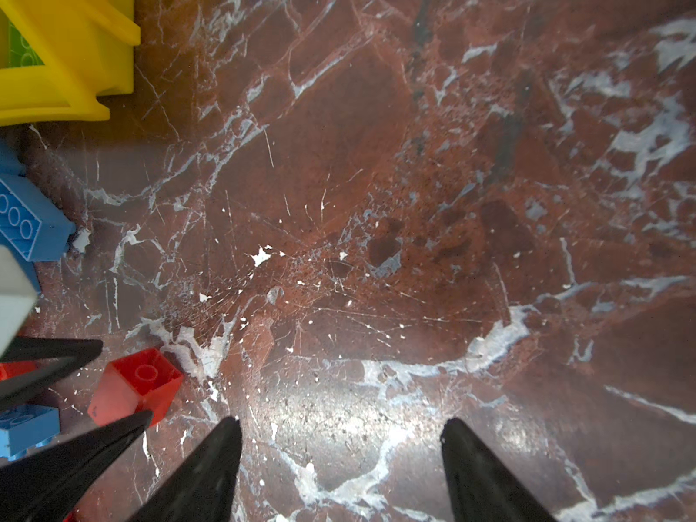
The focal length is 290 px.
If this photo were mirrored left-to-right, would the blue lego located at column 25, row 428 appear on the right or left of the red lego located at column 141, row 381?
Answer: right
If the image's left-right axis were kept as is, which side of the red lego located at column 141, row 381 would the blue lego located at column 25, row 428 be on: right or left?
Answer: left
